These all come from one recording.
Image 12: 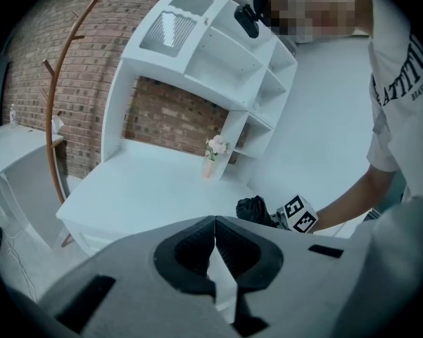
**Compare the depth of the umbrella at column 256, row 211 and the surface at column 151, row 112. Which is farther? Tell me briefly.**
The surface at column 151, row 112.

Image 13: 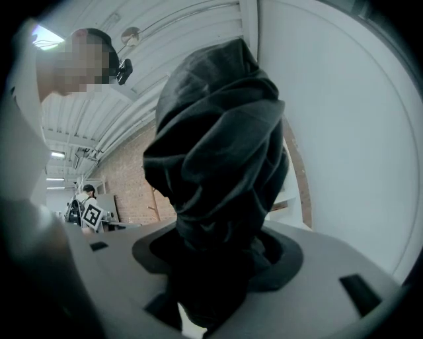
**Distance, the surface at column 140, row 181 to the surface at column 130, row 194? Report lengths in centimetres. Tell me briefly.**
Roughly 40.6 centimeters in a straight line.

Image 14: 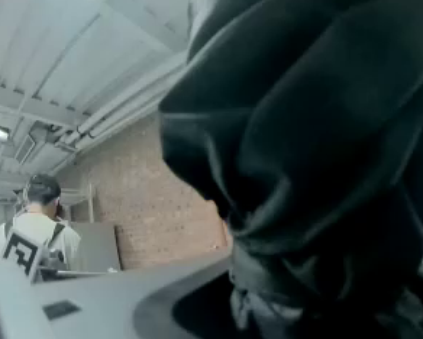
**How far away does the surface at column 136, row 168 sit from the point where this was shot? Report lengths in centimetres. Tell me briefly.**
About 258.0 centimeters.

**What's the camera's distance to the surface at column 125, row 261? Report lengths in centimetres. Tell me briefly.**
Its depth is about 262.2 centimeters.

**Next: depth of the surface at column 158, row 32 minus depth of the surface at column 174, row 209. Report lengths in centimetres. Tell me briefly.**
I'd say -38.7 centimeters.

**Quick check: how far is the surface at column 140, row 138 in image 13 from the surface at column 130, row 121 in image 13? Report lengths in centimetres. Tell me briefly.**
Roughly 35.8 centimeters in a straight line.

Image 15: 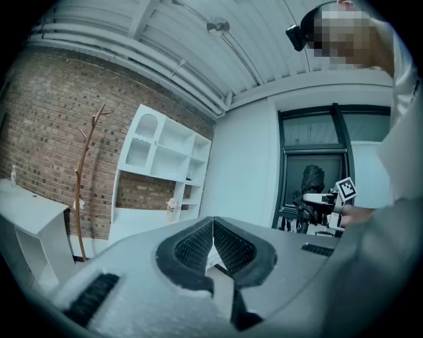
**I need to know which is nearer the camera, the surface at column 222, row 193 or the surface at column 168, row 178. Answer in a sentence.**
The surface at column 168, row 178 is closer to the camera.

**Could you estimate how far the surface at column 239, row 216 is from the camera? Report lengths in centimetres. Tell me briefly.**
Maybe 117.2 centimeters.

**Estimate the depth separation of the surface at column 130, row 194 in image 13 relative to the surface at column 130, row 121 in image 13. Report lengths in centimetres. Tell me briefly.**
That's about 22.3 centimeters.

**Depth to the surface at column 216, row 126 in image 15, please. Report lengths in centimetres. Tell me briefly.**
Close to 191.6 centimeters.

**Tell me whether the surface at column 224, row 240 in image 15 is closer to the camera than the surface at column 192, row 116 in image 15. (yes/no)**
yes

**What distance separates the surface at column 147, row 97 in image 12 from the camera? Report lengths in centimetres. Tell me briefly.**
Estimated at 56.9 centimeters.

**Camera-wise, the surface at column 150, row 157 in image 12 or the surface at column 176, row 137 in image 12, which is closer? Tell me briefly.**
the surface at column 150, row 157 in image 12

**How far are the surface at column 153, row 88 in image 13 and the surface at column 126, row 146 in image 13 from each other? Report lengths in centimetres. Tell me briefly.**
The distance is about 134.9 centimeters.

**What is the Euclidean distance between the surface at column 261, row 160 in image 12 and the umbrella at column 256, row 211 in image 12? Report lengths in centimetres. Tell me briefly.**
About 95.8 centimeters.

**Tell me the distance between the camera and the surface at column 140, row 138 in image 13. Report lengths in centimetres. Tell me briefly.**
About 154.5 centimeters from the camera.

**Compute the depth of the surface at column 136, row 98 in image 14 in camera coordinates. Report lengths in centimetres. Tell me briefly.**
I'd say 228.3 centimeters.

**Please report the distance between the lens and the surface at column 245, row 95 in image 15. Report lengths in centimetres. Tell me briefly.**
142.3 centimeters, roughly.

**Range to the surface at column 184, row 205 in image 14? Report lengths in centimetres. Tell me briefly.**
It's about 207.2 centimeters away.

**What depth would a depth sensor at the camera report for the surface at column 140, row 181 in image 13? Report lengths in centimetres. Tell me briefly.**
Maybe 146.9 centimeters.

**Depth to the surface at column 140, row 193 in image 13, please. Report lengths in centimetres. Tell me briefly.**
I'd estimate 145.2 centimeters.

